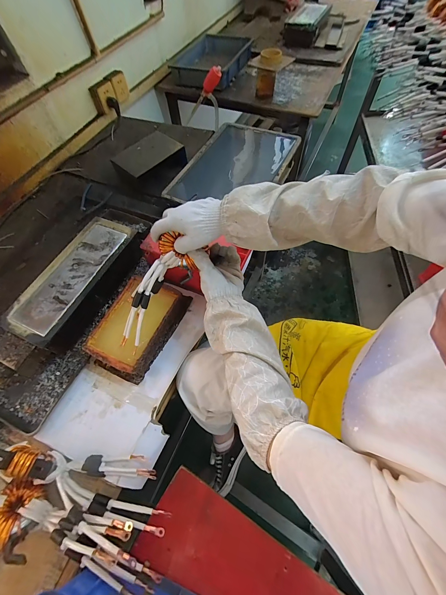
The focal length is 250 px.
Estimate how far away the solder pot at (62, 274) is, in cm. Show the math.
Opposite edges: (129, 226), (21, 338)
Physical size: about 38.6 cm
Apparent size = sqrt((129 - 21)^2 + (338 - 226)^2) = 156 px
Depth = focal length * physical size / apparent size = 250 * 38.6 / 156 = 61.9 cm
